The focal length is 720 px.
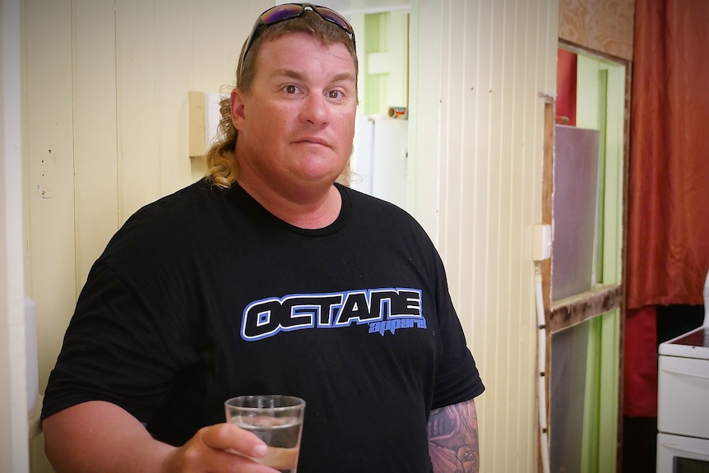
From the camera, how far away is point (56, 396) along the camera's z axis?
3.30 ft

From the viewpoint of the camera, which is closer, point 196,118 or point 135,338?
point 135,338

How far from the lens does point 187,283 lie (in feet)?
3.71

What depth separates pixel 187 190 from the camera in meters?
1.24

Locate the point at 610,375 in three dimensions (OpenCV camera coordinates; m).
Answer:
(1.27, 0.69, 3.56)

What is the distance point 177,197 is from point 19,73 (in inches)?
22.7

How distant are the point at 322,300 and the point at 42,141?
0.55 meters

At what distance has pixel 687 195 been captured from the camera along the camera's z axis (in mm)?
3434

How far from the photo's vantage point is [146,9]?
1384mm

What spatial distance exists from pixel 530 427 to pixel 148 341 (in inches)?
81.8

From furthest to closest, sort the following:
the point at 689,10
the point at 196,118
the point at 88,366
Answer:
the point at 689,10 → the point at 196,118 → the point at 88,366

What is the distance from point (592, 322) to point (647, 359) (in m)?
0.36

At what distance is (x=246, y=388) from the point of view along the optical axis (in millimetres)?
1130

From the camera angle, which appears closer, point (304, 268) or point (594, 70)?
point (304, 268)

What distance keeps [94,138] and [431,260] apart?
0.69m

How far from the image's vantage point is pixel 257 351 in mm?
1145

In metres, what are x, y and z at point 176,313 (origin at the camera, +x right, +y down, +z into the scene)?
(-0.27, 0.12, 1.10)

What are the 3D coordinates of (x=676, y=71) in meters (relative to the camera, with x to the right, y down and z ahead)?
(1.53, -0.79, 3.41)

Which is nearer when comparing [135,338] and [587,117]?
[135,338]

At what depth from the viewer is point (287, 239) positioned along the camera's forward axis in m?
1.25

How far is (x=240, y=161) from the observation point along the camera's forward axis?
1307 mm

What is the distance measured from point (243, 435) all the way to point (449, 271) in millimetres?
1488

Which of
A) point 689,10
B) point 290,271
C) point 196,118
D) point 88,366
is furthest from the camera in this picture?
point 689,10
